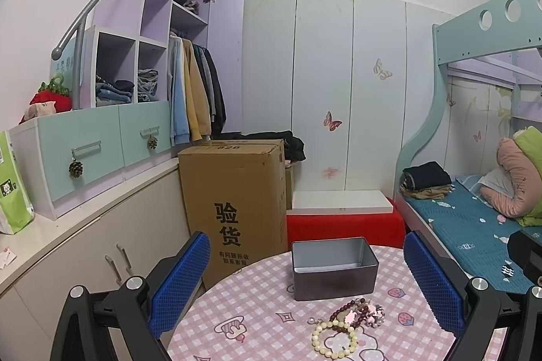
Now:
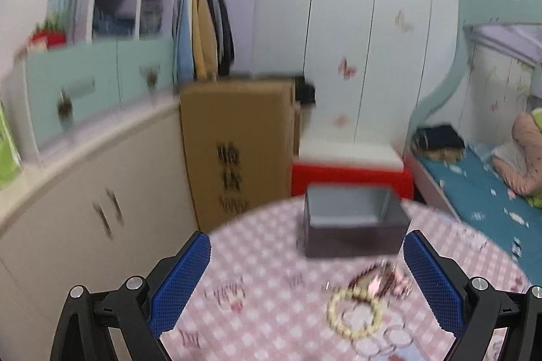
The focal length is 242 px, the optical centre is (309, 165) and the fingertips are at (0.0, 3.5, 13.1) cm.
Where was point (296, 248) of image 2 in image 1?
[286, 292]
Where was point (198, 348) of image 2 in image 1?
out of view
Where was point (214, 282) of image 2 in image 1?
[221, 320]
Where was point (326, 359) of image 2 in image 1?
out of view
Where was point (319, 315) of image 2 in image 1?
[306, 342]
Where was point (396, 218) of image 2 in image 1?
[371, 263]
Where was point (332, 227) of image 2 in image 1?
[314, 272]
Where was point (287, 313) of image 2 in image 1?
[280, 341]
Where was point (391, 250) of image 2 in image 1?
[366, 289]
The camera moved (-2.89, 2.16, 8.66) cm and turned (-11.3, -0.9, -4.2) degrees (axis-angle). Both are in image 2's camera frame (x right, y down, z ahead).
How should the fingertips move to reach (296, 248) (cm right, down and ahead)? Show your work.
Match in image 1: (286, 292)
Lens distortion: too large to triangulate
Estimated depth ~ 35.0 cm
Right of the camera ~ -2.0 cm
Down from the camera ~ 12.6 cm
Offset = (right, down, depth) - fingertips = (-2.0, 12.6, 35.0) - (0.0, 3.5, 13.1) = (-2.0, 9.1, 21.9) cm
Would closing now pinch that exact spot? no
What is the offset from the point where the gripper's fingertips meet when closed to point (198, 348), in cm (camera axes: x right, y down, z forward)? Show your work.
Match in image 1: out of view, so can't triangulate
Estimated depth ~ 18.6 cm
Right of the camera ~ -12.1 cm
Down from the camera ~ 19.9 cm
Offset = (right, down, depth) - fingertips = (-12.1, 19.9, 18.6) - (0.0, 3.5, 13.1) = (-12.1, 16.4, 5.5) cm
Would closing now pinch that exact spot? no
